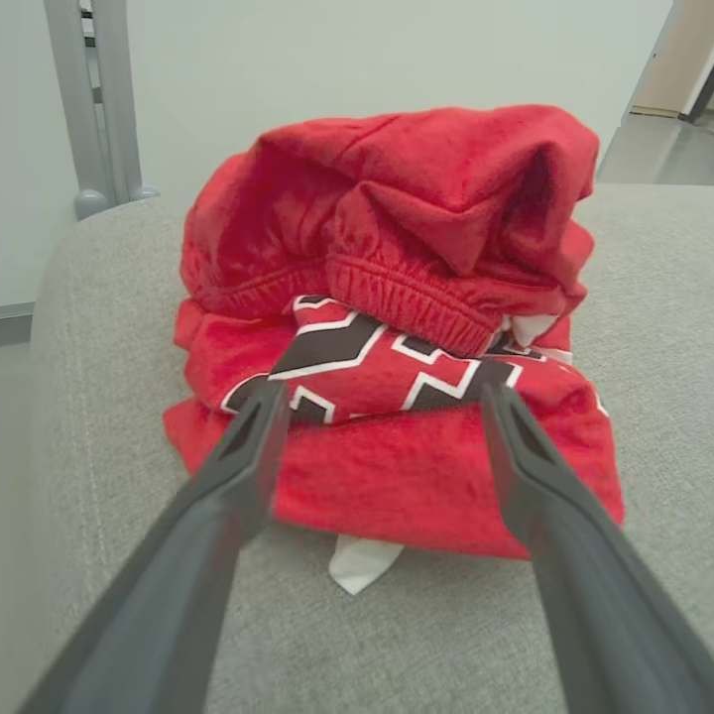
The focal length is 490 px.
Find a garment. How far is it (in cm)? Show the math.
Pixel: (387, 249)
Edges: (369, 119), (398, 542)
Apparent size = sqrt((398 - 369)^2 + (542 - 119)^2) = 424 px
Real size ≈ 12.9 cm
Distance from the camera = focal length * real size / apparent size = 490 * 12.9 / 424 = 14.9 cm
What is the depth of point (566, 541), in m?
0.07
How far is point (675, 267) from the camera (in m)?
0.42
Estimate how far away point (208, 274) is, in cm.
19.1
